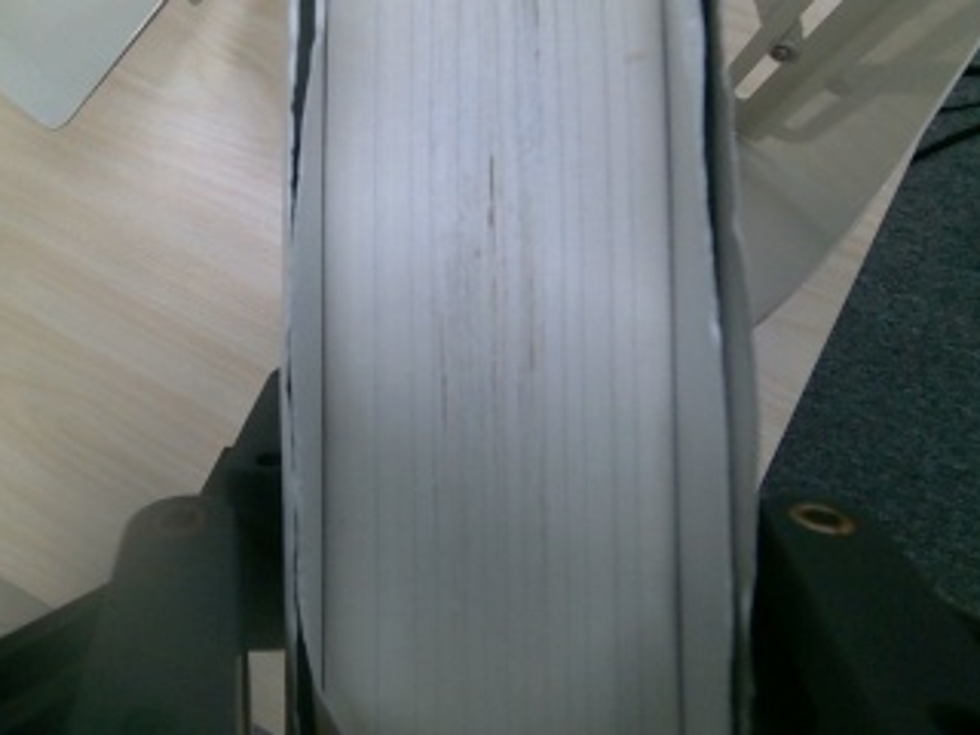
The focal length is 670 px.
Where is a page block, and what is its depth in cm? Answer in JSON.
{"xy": [500, 369], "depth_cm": 6.7}
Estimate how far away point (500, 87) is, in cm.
6.9
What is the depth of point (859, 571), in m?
0.065
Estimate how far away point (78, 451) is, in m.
0.297
